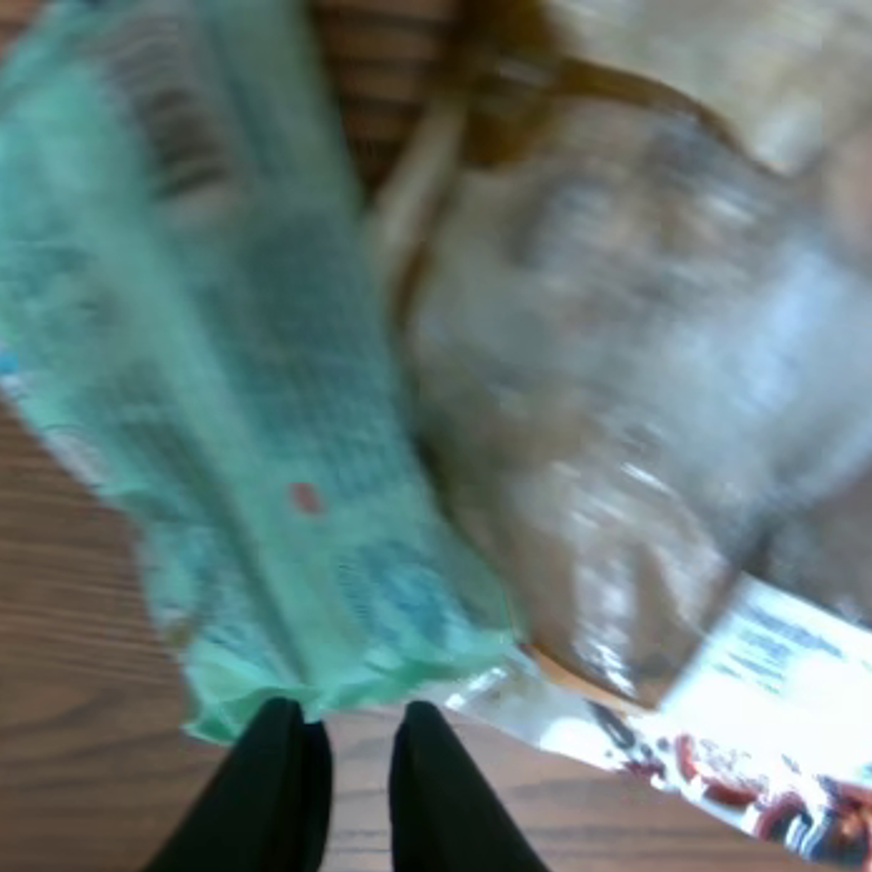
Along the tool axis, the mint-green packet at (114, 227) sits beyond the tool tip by 4.9 cm.
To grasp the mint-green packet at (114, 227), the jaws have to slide left.
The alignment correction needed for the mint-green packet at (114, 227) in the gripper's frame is 3.2 cm to the left and 5.0 cm up.
